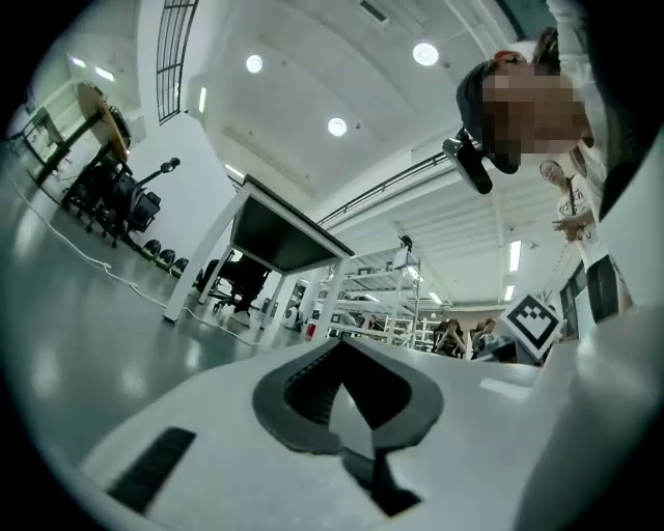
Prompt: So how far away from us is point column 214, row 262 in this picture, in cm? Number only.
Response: 135.8

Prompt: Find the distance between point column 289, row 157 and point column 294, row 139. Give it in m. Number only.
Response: 0.724

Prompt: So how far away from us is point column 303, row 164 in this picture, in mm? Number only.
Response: 5052

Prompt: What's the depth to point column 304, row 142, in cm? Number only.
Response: 432.9

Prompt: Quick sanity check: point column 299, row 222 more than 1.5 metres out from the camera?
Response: no

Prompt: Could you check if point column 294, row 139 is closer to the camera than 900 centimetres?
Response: yes

